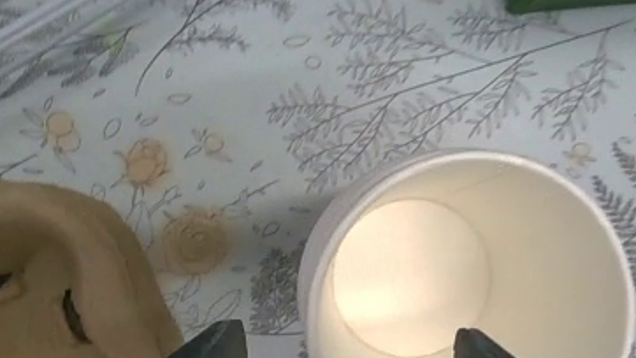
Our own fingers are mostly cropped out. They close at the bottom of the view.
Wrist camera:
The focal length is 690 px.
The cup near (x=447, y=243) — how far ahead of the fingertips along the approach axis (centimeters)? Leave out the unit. 8.8
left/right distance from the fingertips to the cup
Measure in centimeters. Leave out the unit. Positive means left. -3.6
